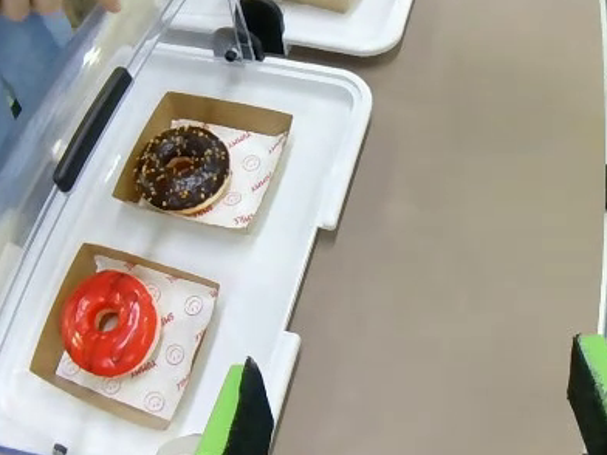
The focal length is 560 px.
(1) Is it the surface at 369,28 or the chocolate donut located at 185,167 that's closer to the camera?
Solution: the chocolate donut located at 185,167
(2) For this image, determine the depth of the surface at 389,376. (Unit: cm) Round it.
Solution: Around 45 cm.
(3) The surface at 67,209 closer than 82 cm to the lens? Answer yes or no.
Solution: Yes.
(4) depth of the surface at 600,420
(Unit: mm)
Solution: About 107 mm from the camera.
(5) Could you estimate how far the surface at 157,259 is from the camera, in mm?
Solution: Looks like 509 mm.
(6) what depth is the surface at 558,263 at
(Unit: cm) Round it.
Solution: The surface at 558,263 sits about 48 cm away.
